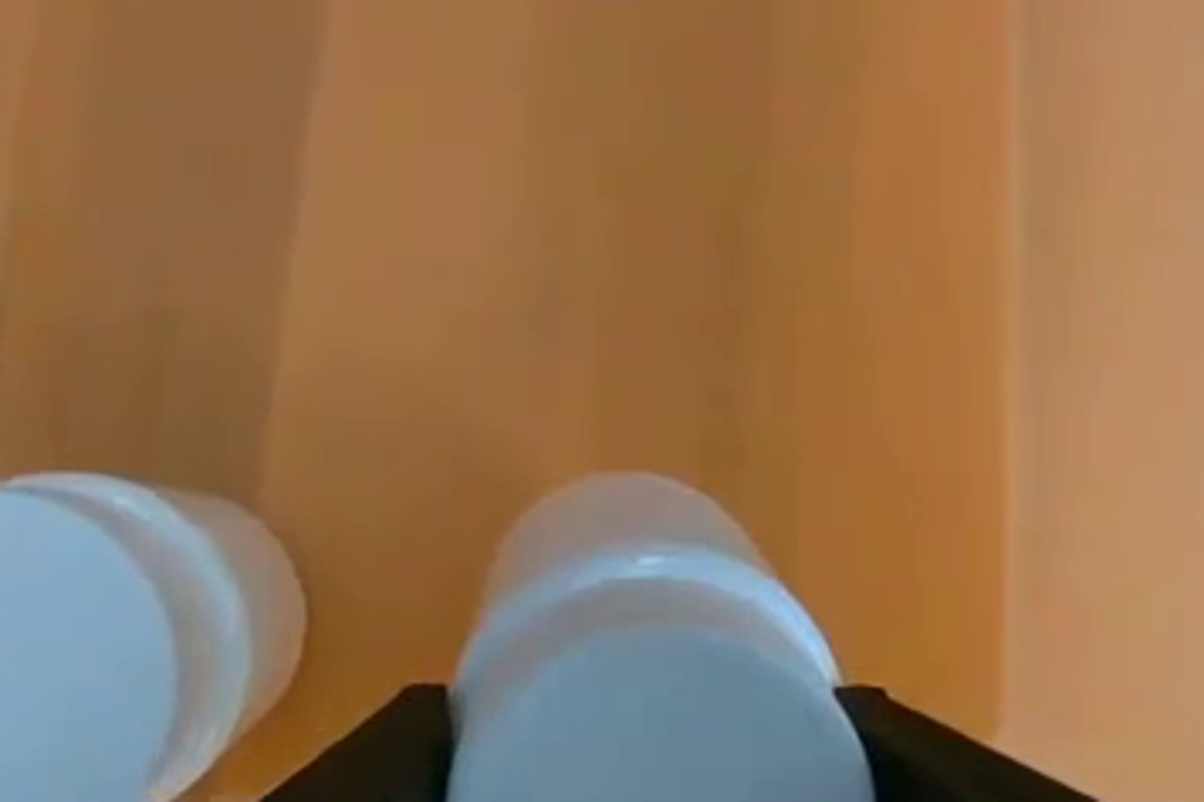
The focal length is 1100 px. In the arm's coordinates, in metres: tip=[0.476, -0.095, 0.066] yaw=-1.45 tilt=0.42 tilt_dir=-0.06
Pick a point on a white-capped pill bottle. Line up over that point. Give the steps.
White-capped pill bottle: at (654, 790)
Going straight down, the gripper lands at: (658, 726)
Gap right in the picture ≈ -0.004 m
Gap up in the picture ≈ -0.002 m
Picture right, in the arm's axes = (cos(yaw), sin(yaw)) = (cos(-1.45), sin(-1.45)) = (0.121, -0.993)
Picture up, in the arm's axes = (-sin(yaw), cos(yaw)) = (0.993, 0.121)
Move = gap right · picture right + gap up · picture up = -0.004 · (0.121, -0.993) + (-0.002) · (0.993, 0.121) = (-0.002, 0.004) m
Target = tip + move = (0.476, -0.095) + (-0.002, 0.004) = (0.474, -0.091) m
Length of the move = √((-0.002)² + 0.004²) = 0.004 m
Lined up before the move (within 0.02 m)? 0.004 < 0.02, so yes
